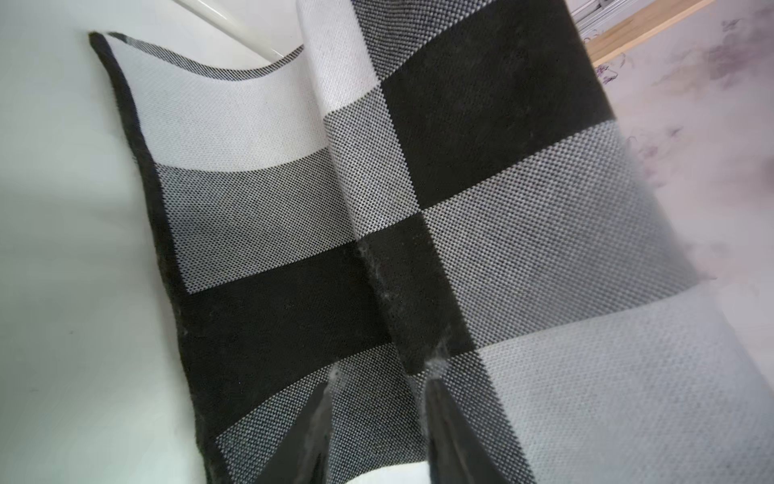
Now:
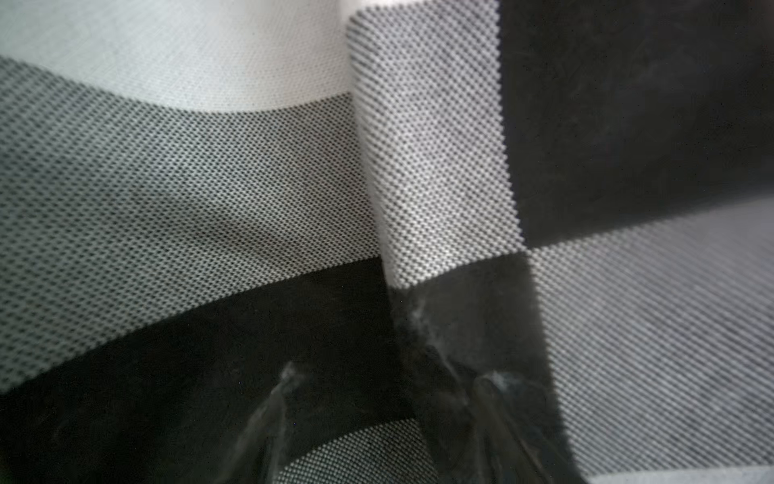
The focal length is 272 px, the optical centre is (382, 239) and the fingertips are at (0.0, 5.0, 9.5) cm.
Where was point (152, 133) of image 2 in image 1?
[240, 186]
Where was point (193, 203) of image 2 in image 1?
[262, 217]
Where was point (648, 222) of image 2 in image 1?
[479, 182]
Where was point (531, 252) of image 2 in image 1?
[423, 211]
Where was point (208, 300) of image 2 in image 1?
[271, 267]
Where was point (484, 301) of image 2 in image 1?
[406, 244]
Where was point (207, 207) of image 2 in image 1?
[268, 219]
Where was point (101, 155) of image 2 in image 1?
[220, 201]
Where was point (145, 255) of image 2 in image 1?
[240, 244]
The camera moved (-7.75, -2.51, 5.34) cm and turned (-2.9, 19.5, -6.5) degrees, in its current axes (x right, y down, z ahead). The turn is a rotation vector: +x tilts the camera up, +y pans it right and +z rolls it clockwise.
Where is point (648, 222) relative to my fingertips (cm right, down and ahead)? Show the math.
Same point in image 1: (479, 182)
Lens distortion: small
With the camera's turn undone = (479, 182) rotated by (2.9, -19.5, 6.5) degrees = (389, 177)
Parallax in x = 389 - 648 = -259 px
Pixels from centre = 389 - 382 = 7 px
Depth = (focal length * move right - pixels from centre * move ahead) / parallax = (272 * (-7.75) - 7 * 5.34) / (-259) = (-2108 - 37.38) / (-259) = -2145.38 / (-259) = 8.3 cm
Right of the camera = (x - centre x) * depth / focal length = (648 - 382) * 8.3 / 272 = 8.1 cm
Down from the camera = (y - centre y) * depth / focal length = (222 - 239) * 8.3 / 272 = -0.5 cm
Offset = (right, down, depth) - fingertips = (8.1, -0.5, 8.3) - (0.0, 5.0, 9.5) = (8.1, -5.5, -1.2) cm
Would closing now pinch that exact spot? no
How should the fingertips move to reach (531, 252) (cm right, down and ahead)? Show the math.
Same point in image 1: (423, 211)
Lens distortion: small
With the camera's turn undone = (423, 211) rotated by (2.9, -19.5, 6.5) degrees = (333, 196)
Parallax in x = 333 - 531 = -198 px
Pixels from centre = 333 - 382 = -49 px
Depth = (focal length * move right - pixels from centre * move ahead) / parallax = (272 * (-7.75) - (-49) * 5.34) / (-198) = (-2108 - (-261.66)) / (-198) = -1846.34 / (-198) = 9.3 cm
Right of the camera = (x - centre x) * depth / focal length = (531 - 382) * 9.3 / 272 = 5.1 cm
Down from the camera = (y - centre y) * depth / focal length = (252 - 239) * 9.3 / 272 = 0.4 cm
Offset = (right, down, depth) - fingertips = (5.1, 0.4, 9.3) - (0.0, 5.0, 9.5) = (5.1, -4.6, -0.2) cm
Would closing now pinch that exact spot? no
